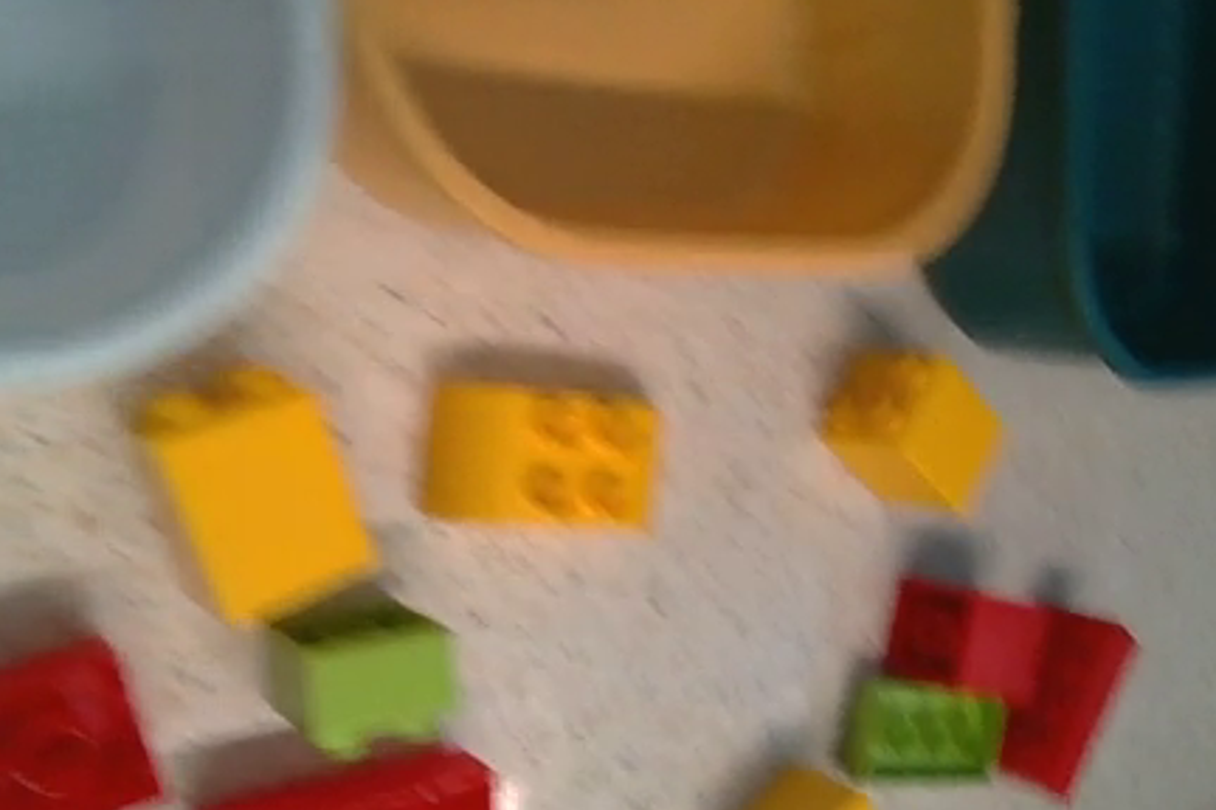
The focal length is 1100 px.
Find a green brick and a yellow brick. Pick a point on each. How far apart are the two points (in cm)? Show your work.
Green brick: at (907, 727), depth ≈ 34.8 cm
Yellow brick: at (243, 457), depth ≈ 20.3 cm
Offset in the image plane ≈ 17.8 cm
Depth offset = 34.8 − 20.3 = 14.5 cm
Total distance = √(offset in the image plane² + depth offset²) = √(17.8² + 14.5²) = 23.0 cm
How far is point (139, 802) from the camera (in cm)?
20.9
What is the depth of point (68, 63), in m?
0.203
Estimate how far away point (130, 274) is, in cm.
17.4
